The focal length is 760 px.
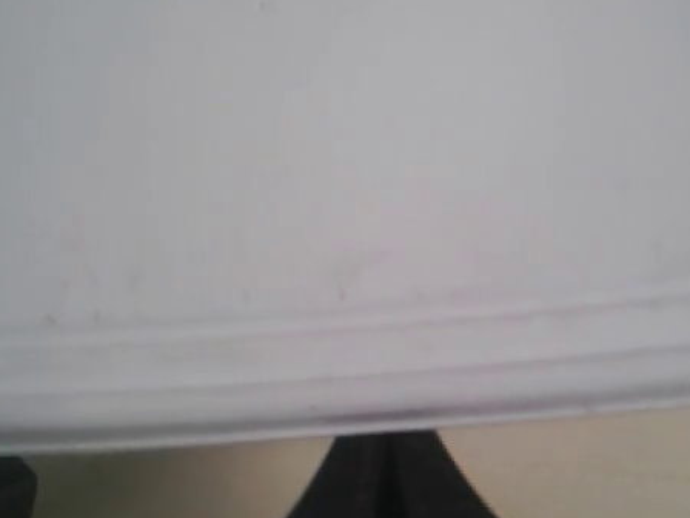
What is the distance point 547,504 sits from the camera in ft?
0.51

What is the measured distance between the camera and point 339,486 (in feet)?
0.30

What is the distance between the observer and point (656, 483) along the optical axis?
0.15m

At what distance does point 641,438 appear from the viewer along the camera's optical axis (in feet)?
0.52

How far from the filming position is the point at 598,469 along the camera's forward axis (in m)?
0.16

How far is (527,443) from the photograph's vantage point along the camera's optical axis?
0.16m

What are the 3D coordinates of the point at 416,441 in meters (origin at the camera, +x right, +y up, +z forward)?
(0.010, -0.025, 0.105)

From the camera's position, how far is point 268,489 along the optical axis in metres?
0.17

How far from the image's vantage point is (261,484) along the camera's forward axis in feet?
0.55

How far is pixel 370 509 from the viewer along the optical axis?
88mm
